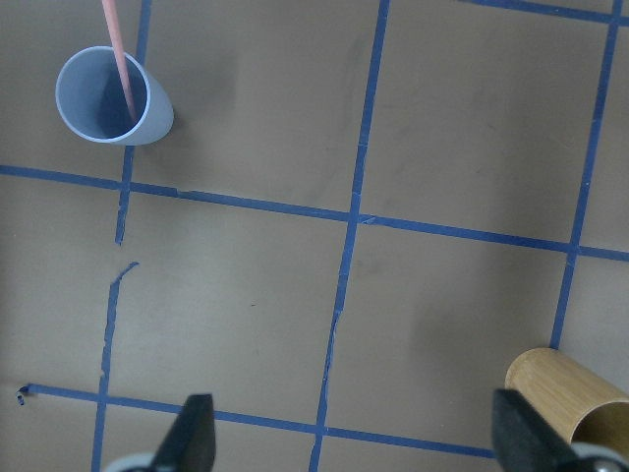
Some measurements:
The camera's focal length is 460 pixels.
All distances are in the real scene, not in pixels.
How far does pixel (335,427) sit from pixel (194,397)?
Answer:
roughly 40.4 centimeters
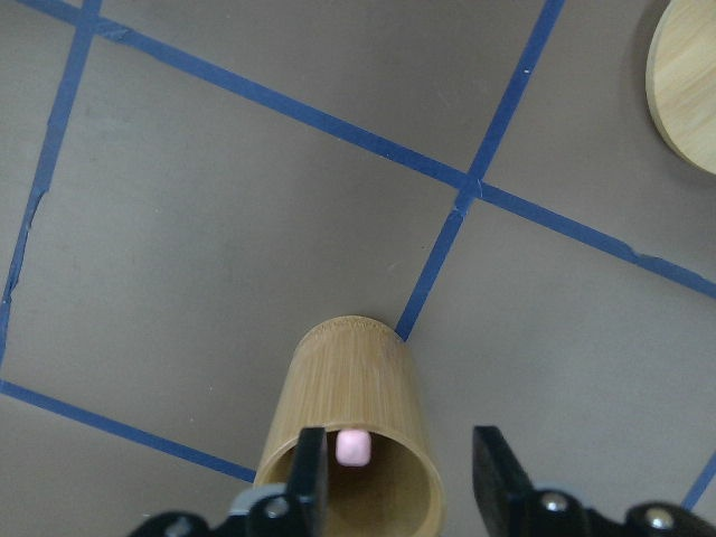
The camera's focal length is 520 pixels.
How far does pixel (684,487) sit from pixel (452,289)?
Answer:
roughly 22.0 centimeters
